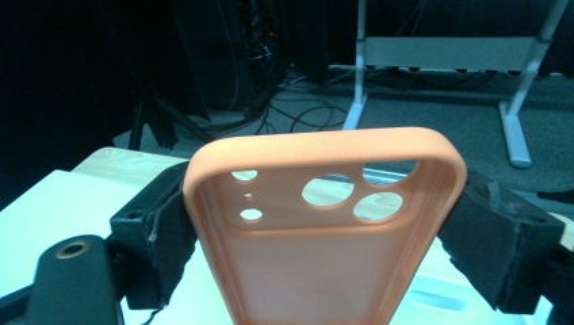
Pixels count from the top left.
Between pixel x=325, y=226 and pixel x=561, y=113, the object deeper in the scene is pixel x=561, y=113.
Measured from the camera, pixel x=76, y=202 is 463 mm away.
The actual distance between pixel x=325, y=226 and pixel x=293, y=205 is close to 14 mm.
